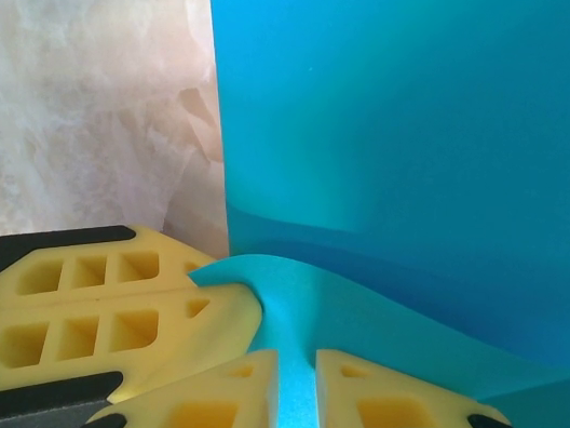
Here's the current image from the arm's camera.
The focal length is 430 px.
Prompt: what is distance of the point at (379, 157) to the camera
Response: It's 3.2 in away.

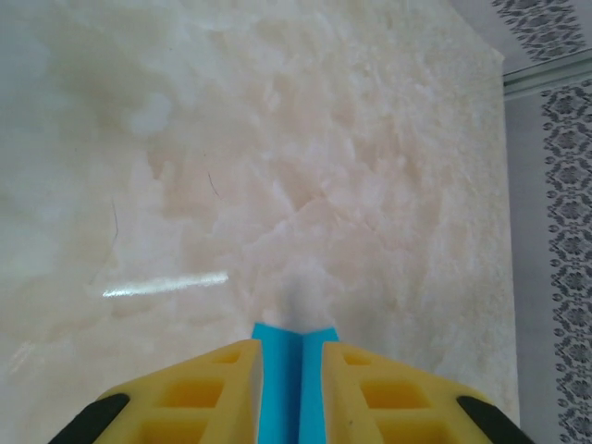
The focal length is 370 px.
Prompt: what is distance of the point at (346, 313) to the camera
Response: It's 10.6 in away.

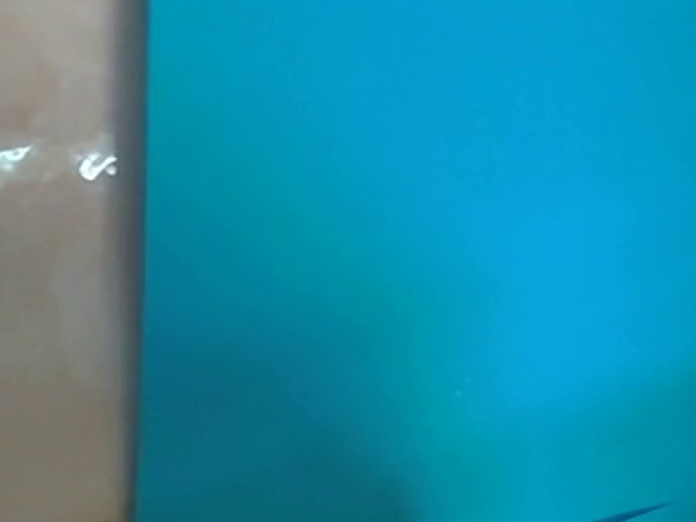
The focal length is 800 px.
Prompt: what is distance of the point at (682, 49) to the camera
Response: It's 4.1 in away.

